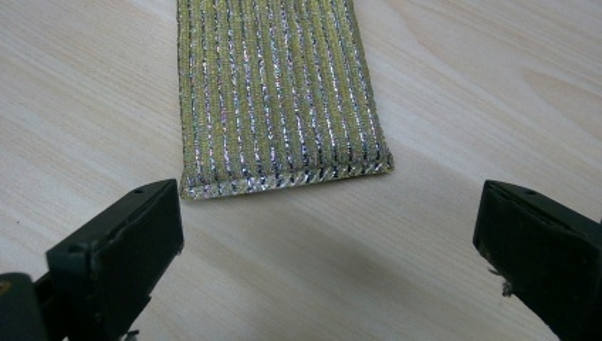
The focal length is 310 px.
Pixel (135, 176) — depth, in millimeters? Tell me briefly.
Roughly 145 mm.

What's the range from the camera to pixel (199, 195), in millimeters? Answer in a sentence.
The depth is 142 mm.

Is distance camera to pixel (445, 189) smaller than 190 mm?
Yes.

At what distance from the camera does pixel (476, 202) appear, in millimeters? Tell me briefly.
148 mm.

